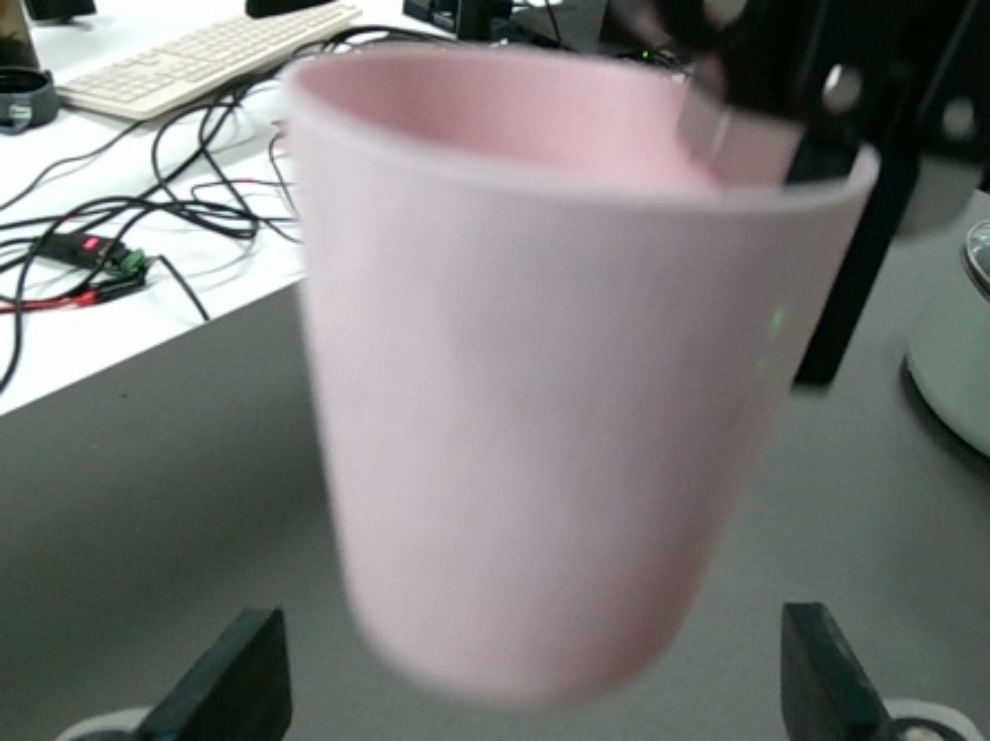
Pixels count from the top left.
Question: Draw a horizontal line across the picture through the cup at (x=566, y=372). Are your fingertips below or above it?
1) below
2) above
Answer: 1

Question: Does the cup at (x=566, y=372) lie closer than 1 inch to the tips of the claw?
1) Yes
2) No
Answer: 2

